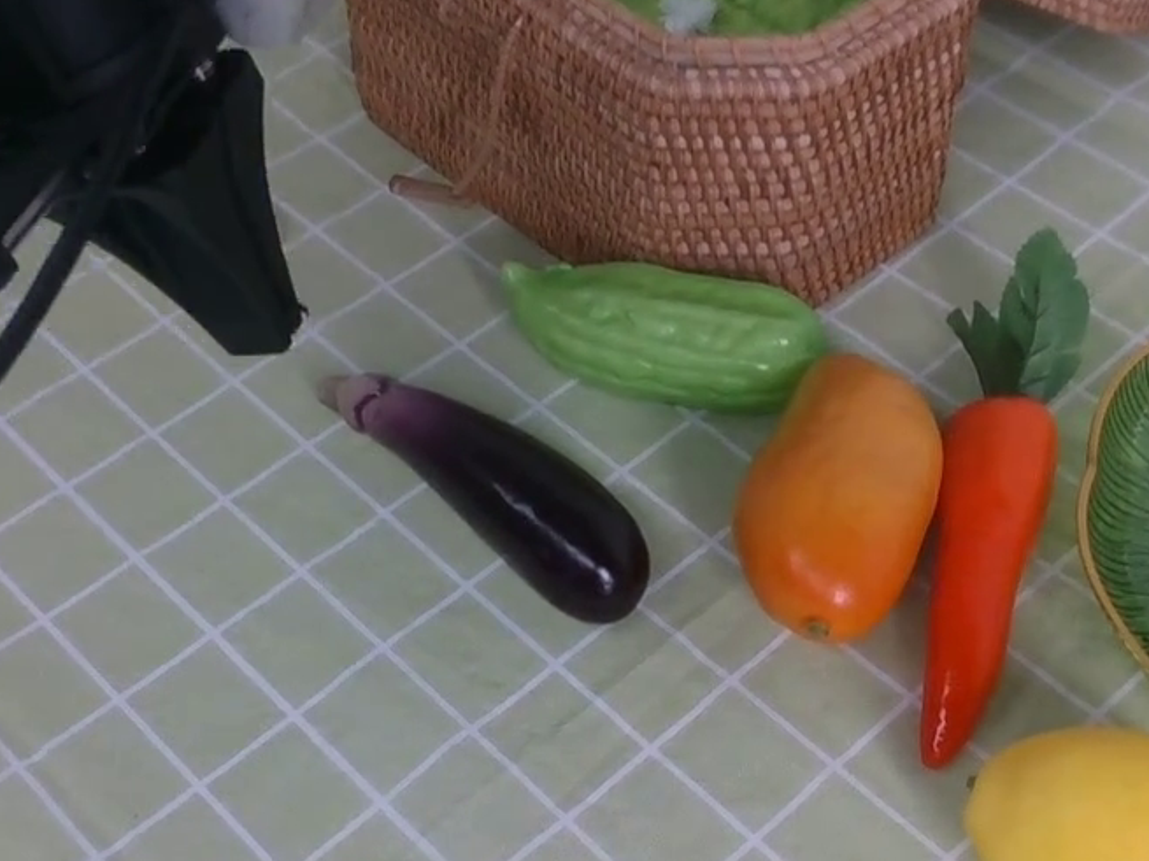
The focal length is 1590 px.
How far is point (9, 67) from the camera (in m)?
0.371
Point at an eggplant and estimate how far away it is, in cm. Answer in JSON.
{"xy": [532, 504], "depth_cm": 55.7}
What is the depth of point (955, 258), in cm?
67.6
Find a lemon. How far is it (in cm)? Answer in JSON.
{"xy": [1102, 802], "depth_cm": 45.2}
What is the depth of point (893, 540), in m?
0.531
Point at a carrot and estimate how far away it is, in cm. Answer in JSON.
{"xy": [1023, 342], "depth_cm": 59.3}
